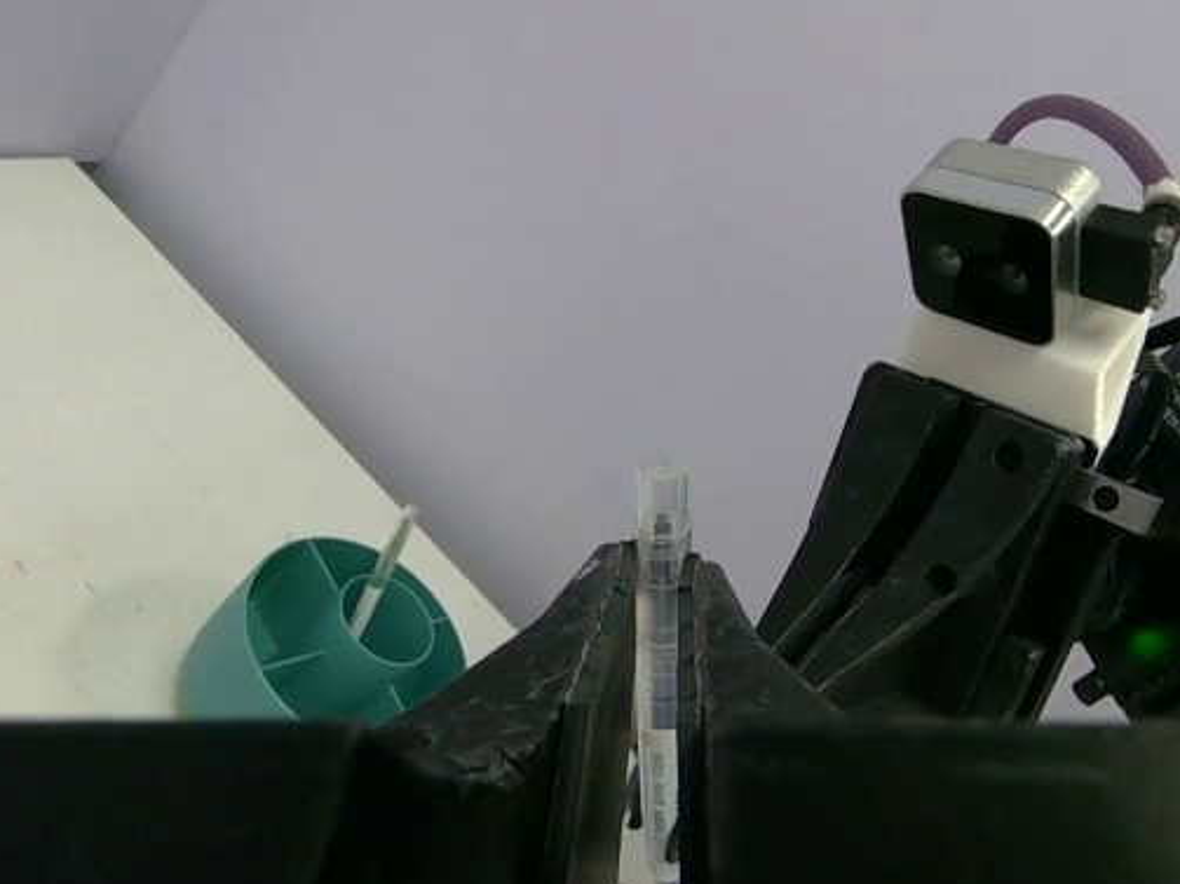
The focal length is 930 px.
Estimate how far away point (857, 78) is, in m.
0.647
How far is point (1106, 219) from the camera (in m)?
0.212
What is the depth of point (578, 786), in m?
0.066
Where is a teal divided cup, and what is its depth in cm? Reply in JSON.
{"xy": [310, 683], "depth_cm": 52.2}
